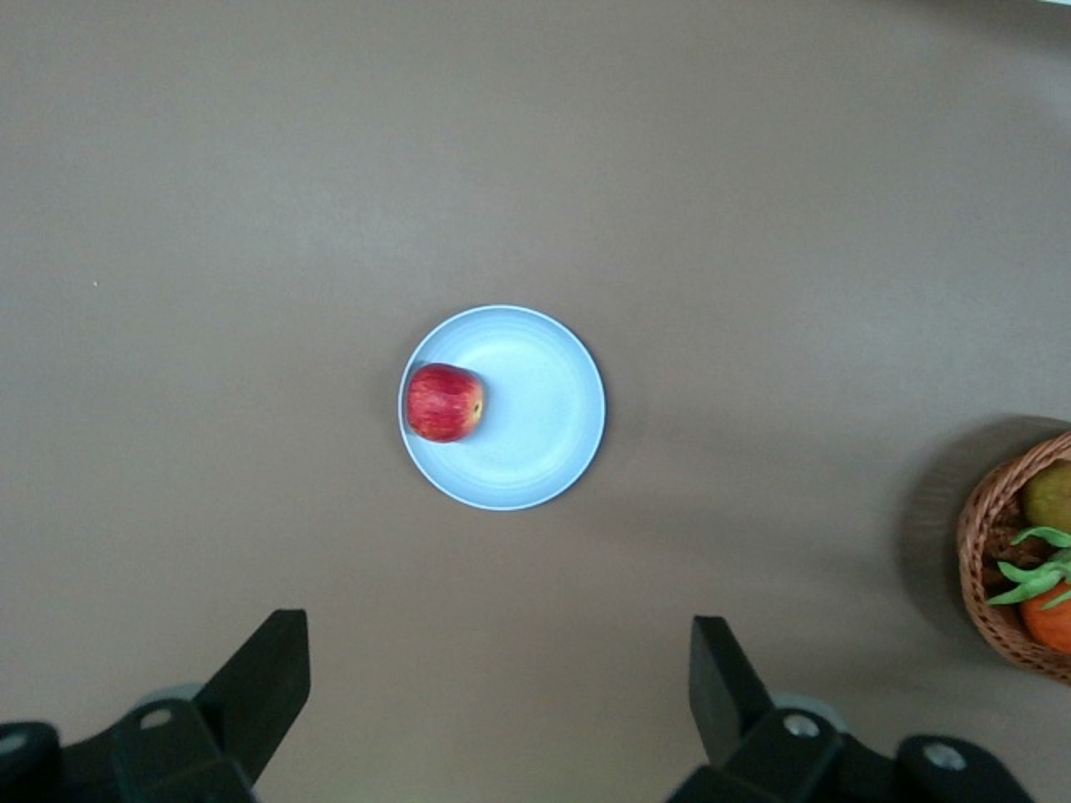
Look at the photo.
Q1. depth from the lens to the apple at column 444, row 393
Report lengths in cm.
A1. 57.4 cm

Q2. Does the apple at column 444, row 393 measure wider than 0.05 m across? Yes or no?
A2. yes

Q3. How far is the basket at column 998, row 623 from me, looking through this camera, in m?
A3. 0.599 m

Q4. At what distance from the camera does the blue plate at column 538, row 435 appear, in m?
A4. 0.646 m

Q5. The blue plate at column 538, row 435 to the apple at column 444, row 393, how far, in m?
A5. 0.116 m

